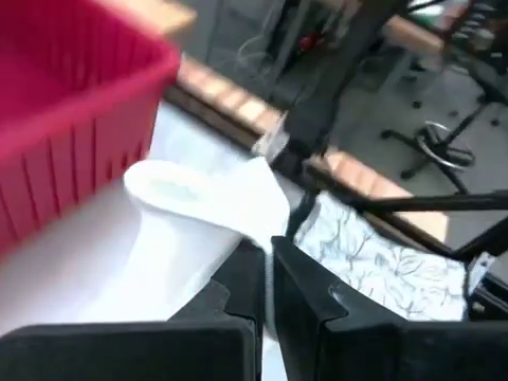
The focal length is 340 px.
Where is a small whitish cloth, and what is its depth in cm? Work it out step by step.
Pixel: (419, 275)
Opposite edges: (305, 223), (464, 307)
Size in pixels = √((464 - 305)² + (307 - 223)²) = 180 px
Physical size ≈ 29.3 cm
Distance from the camera = focal length × physical size / size in pixels = 340 × 29.3 / 180 = 55.3 cm
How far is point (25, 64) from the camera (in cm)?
62.5
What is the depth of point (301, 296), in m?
0.069
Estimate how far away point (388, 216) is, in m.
0.687
